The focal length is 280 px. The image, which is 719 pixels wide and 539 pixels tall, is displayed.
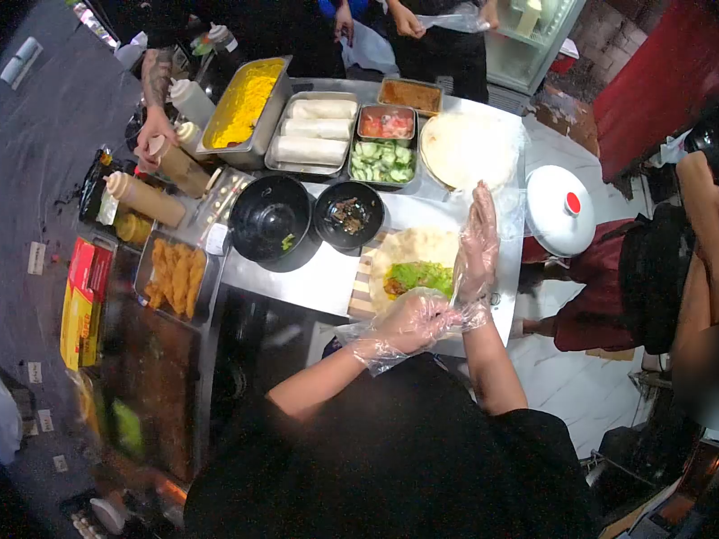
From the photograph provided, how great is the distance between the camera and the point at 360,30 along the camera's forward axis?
68.6cm

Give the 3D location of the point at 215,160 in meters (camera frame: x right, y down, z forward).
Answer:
(-0.366, -0.269, 0.588)

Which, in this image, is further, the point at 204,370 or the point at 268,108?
the point at 204,370

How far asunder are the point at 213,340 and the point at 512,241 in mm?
772

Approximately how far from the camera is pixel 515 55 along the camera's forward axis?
3.311 ft

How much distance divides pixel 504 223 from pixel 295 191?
492 mm

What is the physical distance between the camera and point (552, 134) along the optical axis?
1.44m

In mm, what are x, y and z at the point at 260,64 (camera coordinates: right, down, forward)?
(-277, -552, 560)

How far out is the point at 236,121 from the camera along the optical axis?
610 millimetres

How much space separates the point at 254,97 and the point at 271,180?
29.4 centimetres

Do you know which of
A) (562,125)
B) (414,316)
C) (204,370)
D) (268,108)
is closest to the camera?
(414,316)

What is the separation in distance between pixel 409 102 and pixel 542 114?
5.310 ft

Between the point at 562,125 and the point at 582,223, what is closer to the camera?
the point at 582,223

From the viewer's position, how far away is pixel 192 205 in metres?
0.69

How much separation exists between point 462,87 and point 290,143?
0.76m

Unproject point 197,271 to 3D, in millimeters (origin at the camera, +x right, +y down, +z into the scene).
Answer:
(-378, 7, 563)

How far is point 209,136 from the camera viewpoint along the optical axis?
54.6cm

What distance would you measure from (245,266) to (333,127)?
394 millimetres

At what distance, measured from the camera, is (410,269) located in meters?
0.53

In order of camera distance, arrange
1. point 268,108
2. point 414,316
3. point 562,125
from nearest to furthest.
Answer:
1. point 414,316
2. point 268,108
3. point 562,125

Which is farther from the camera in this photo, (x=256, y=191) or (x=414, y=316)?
(x=256, y=191)

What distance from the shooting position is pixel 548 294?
123.6 centimetres

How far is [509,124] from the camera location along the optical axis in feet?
1.94
